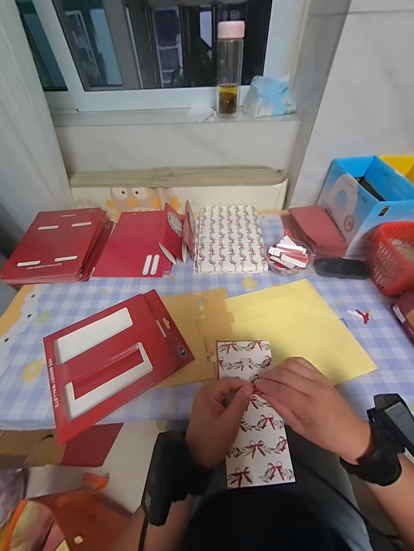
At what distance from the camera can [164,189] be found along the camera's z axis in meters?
0.65

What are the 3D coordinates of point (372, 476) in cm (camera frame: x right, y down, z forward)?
(18.8, 22.8, 24.0)

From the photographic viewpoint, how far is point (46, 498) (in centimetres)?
69.2

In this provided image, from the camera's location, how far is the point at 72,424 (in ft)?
1.10

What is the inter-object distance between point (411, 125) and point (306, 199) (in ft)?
0.92

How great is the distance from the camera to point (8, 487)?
727 millimetres

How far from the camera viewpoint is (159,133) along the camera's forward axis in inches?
24.71

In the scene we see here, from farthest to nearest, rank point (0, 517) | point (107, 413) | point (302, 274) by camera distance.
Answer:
point (0, 517)
point (302, 274)
point (107, 413)

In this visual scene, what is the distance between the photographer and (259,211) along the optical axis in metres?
0.71

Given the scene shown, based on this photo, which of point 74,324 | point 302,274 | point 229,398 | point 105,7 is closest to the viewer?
point 229,398

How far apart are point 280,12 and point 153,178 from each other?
20.40 inches

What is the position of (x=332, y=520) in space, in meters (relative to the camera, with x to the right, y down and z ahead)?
(0.239, 0.470, 0.404)

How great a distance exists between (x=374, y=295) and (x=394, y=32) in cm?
52.1

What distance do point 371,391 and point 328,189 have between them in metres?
0.52

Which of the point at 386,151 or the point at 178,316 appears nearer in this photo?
the point at 178,316

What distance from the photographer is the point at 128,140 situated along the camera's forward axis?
652mm

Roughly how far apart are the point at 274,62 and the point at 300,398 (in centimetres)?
83.2

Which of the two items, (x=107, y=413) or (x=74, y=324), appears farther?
(x=74, y=324)

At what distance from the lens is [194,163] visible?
68.8cm

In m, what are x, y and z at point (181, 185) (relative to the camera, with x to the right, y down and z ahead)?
(-0.076, -0.269, 0.634)

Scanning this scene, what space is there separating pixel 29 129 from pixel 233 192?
0.56m

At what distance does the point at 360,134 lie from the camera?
56.0 centimetres

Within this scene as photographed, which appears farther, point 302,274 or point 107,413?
point 302,274
